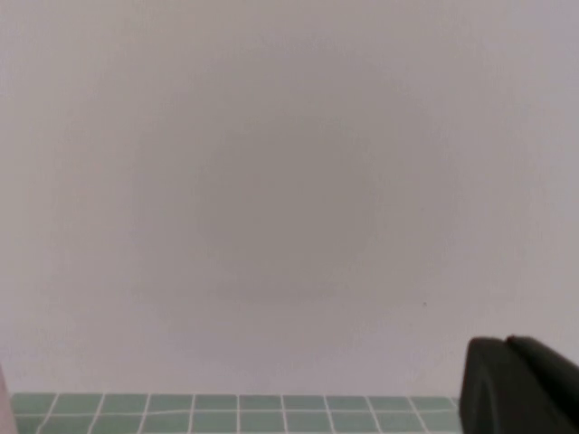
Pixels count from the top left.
<question>From where the camera stands, is the spot at (450, 342) or the spot at (164, 146) closer?</question>
<answer>It looks like the spot at (164, 146) is nearer.</answer>
<question>From where the camera stands, is the spot at (161, 85) or the spot at (339, 403) closer?</question>
<answer>It looks like the spot at (161, 85) is nearer.</answer>
<question>How far from the camera would you say the spot at (164, 108) is? Report lengths in cm.</question>
<answer>51.9 cm.</answer>
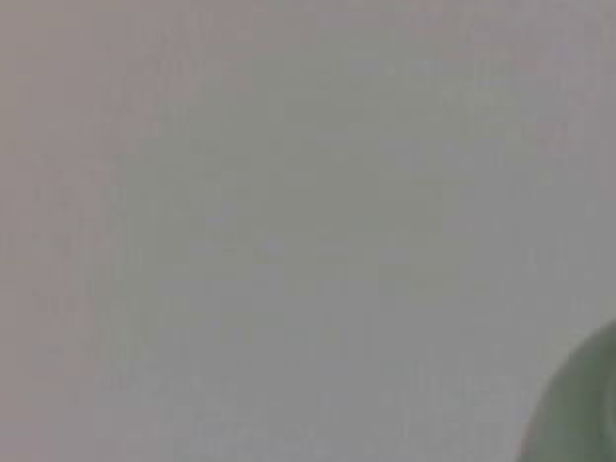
<question>How far from the camera would you say the spot at (405, 26) is? Report lengths in cm.</question>
<answer>39.1 cm.</answer>
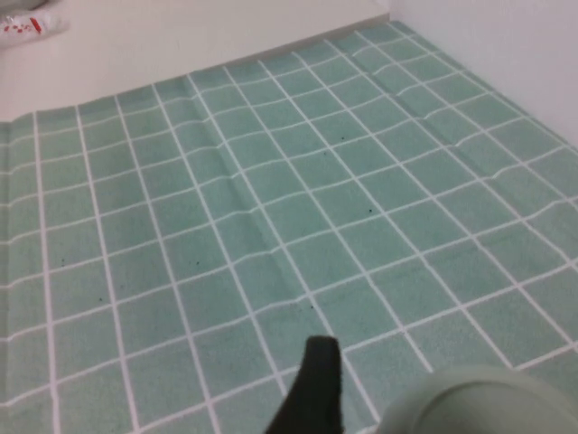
<question>How far from the camera would you say the spot at (362, 245) is? Report lengths in cm.</question>
<answer>39.1 cm.</answer>
